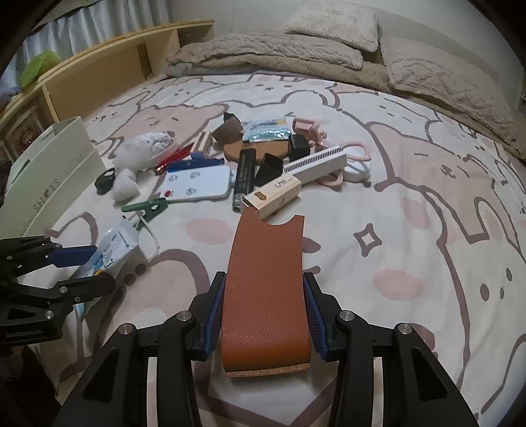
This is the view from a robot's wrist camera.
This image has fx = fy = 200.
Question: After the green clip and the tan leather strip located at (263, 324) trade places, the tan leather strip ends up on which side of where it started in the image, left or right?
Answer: left

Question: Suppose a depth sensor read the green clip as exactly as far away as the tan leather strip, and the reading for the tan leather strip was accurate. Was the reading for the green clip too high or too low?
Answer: too low

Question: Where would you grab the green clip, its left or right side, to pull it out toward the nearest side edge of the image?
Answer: left

